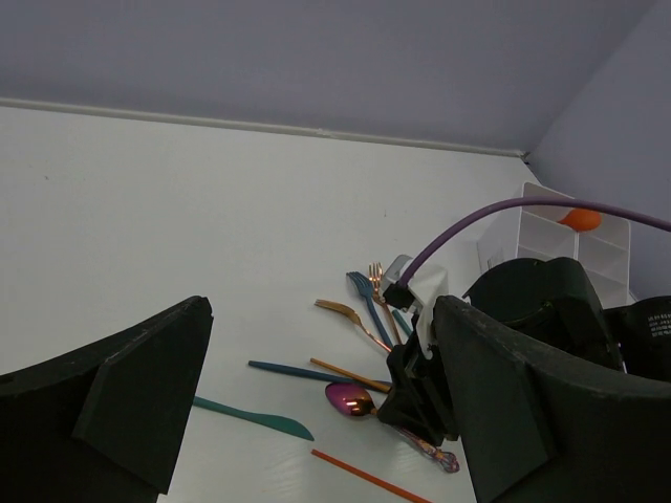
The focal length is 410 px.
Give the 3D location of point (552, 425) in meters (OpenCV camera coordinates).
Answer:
(0.038, 0.030, 0.072)

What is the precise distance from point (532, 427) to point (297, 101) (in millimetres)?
730

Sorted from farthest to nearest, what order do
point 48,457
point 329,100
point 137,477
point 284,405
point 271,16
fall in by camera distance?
point 329,100 > point 271,16 > point 284,405 > point 137,477 > point 48,457

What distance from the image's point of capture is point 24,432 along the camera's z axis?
0.062 meters

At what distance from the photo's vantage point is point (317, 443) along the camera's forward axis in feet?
1.323

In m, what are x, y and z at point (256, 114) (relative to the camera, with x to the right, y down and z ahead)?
(-0.146, -0.254, 0.729)

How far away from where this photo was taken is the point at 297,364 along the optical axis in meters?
0.451

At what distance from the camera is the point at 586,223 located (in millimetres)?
596

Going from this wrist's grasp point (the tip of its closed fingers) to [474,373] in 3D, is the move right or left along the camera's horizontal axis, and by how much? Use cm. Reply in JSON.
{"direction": "right", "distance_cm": 4.3}

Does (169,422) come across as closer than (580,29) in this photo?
Yes

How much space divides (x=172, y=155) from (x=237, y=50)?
195mm

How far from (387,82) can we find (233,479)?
26.36 inches

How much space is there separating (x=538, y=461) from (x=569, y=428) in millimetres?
15

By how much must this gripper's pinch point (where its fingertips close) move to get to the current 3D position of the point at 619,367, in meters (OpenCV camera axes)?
(0.185, 0.054, 0.110)

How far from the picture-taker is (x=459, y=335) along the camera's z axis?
0.410 ft

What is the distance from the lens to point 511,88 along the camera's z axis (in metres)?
0.833

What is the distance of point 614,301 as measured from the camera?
588 mm

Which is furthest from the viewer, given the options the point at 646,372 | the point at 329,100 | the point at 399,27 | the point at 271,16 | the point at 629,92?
the point at 629,92

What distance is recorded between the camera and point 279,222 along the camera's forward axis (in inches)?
22.76

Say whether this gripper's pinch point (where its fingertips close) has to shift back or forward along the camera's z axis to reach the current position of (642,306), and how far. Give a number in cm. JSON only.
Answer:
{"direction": "forward", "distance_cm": 12.9}

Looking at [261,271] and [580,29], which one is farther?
[580,29]

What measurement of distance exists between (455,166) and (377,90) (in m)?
0.224

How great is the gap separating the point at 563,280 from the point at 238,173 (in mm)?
488

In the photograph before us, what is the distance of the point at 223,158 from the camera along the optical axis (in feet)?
2.061

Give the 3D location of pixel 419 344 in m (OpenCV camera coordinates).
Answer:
(0.067, 0.071, 0.336)

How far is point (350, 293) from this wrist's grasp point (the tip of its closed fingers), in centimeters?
39.0
